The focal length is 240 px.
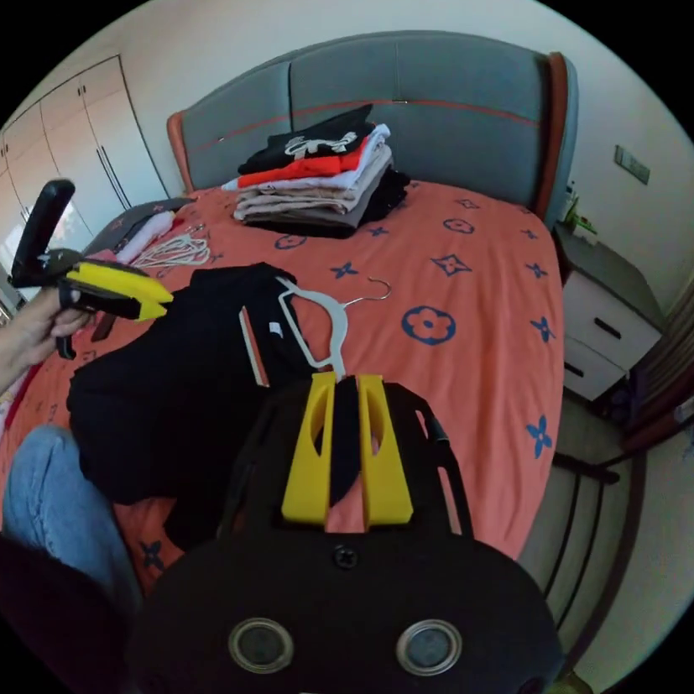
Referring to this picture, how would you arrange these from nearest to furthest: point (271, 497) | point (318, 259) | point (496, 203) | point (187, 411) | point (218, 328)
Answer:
point (271, 497), point (187, 411), point (218, 328), point (318, 259), point (496, 203)

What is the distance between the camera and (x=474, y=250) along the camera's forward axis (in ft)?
1.389

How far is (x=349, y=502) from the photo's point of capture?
0.192 meters

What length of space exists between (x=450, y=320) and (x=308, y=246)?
0.339 metres

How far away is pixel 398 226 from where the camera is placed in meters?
0.505

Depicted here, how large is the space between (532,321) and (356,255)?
33.1cm

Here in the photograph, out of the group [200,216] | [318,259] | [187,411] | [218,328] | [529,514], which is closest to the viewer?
[529,514]

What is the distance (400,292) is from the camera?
1.192ft

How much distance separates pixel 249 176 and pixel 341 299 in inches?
17.02

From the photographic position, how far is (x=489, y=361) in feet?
0.876

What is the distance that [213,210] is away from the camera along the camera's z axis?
32.56 inches

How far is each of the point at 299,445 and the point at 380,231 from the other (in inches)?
20.70

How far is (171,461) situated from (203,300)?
0.277 metres

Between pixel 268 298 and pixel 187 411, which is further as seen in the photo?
pixel 268 298

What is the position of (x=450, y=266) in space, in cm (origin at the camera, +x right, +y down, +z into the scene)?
(18.7, -14.9, 39.6)

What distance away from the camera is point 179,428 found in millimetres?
239

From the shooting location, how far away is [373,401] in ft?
0.323

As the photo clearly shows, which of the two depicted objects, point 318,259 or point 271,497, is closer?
point 271,497

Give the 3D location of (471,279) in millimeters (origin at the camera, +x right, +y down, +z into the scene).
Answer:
(213, -121, 370)

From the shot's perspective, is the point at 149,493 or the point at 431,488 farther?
the point at 149,493

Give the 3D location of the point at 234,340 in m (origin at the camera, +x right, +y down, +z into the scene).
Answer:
(-0.165, -0.012, 0.323)

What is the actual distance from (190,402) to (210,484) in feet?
0.365

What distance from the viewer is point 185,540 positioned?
0.162 m
